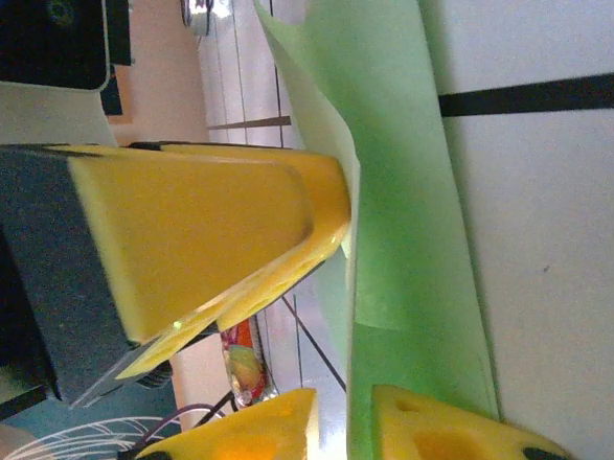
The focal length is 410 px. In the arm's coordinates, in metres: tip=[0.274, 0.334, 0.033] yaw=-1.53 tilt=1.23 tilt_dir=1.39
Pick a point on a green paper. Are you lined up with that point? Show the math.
Green paper: pixel (354, 67)
Going straight down, the gripper lands at: (363, 403)
Offset right in the image ≈ -0.027 m
Offset up in the image ≈ 0.076 m
Image right, in the arm's axes = (cos(yaw), sin(yaw)) = (cos(-1.53), sin(-1.53)) = (0.041, -0.999)
Image up, in the arm's axes = (-sin(yaw), cos(yaw)) = (0.999, 0.041)
Move = offset right · image right + offset up · image up = -0.027 · (0.041, -0.999) + 0.076 · (0.999, 0.041) = (0.075, 0.030) m
Goal = tip + move = (0.274, 0.334) + (0.075, 0.030) = (0.349, 0.364) m
Length of the move = √(0.075² + 0.030²) = 0.081 m
Lined up (within 0.02 m)? 0.081 ≥ 0.02, so no
